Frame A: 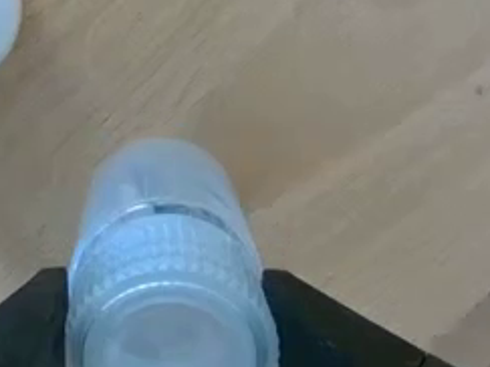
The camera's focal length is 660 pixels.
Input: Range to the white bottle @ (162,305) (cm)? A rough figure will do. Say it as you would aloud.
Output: nine centimetres
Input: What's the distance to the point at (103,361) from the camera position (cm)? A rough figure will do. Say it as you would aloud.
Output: nine centimetres
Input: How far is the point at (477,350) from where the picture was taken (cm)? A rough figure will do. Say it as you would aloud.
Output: thirty-three centimetres
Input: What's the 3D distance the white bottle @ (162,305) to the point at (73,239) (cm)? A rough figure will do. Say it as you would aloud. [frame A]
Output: seven centimetres
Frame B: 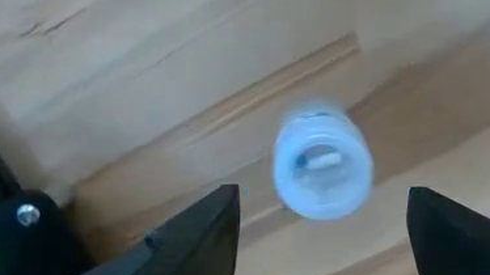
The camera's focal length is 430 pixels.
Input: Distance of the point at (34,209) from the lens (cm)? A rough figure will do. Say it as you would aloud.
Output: nineteen centimetres
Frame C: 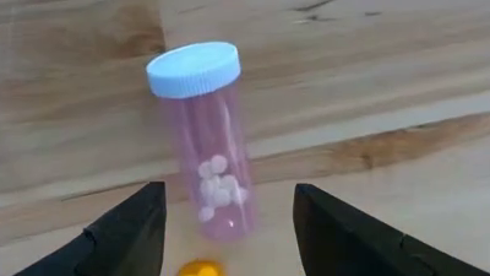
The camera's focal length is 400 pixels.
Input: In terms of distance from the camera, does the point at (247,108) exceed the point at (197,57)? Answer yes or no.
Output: yes
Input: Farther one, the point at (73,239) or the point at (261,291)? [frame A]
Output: the point at (73,239)
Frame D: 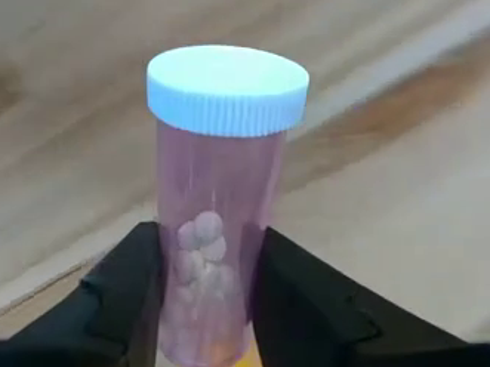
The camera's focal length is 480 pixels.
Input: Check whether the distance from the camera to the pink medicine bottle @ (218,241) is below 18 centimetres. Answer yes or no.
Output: yes
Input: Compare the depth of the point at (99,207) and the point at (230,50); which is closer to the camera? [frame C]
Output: the point at (230,50)
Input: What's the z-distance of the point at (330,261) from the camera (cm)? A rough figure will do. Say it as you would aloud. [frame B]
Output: twenty centimetres
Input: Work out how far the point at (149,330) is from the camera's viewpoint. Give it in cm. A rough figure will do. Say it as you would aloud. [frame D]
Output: eight centimetres
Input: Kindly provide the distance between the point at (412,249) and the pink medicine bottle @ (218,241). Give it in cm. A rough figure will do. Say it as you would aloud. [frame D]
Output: nine centimetres
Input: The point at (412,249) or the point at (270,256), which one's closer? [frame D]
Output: the point at (270,256)
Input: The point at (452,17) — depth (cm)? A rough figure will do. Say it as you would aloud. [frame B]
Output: seventeen centimetres
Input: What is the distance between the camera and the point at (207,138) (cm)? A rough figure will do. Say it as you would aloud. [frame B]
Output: twenty centimetres
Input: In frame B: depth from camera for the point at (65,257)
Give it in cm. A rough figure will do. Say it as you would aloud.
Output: twenty centimetres
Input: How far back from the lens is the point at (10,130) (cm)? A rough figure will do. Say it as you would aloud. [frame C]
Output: twelve centimetres
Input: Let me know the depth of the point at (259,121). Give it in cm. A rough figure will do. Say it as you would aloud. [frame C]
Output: fourteen centimetres
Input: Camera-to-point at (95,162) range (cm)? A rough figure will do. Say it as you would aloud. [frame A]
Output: fifteen centimetres
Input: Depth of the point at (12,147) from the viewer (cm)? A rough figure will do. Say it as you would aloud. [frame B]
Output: twenty-one centimetres
